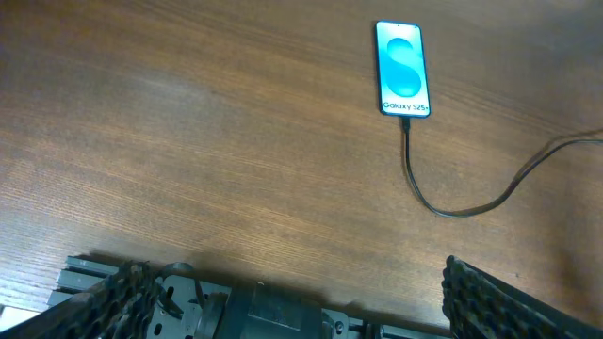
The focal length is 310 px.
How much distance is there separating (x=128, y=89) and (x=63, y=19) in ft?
0.440

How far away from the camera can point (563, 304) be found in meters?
0.407

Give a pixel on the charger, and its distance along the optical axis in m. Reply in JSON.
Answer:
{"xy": [407, 151], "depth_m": 0.428}

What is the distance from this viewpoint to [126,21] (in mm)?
413

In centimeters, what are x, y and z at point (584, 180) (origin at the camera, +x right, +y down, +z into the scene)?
(43.5, 1.5, 46.7)

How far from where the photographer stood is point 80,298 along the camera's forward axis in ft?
0.222

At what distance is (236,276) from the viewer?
1.149 ft

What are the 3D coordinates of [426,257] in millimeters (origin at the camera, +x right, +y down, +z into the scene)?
(159, 112, 393)

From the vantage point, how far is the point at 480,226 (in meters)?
0.417

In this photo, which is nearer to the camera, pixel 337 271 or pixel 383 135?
pixel 337 271

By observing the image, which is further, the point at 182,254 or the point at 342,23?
the point at 342,23

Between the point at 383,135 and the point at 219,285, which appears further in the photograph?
the point at 383,135

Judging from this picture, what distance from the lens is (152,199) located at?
35.8 centimetres

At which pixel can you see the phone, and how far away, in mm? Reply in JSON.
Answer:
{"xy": [403, 68], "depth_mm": 456}

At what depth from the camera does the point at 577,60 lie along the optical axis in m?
0.531

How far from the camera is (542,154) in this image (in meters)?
0.466

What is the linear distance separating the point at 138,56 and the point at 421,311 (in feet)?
1.605

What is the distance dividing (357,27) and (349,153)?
0.209 meters

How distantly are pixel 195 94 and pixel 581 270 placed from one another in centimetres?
58.5
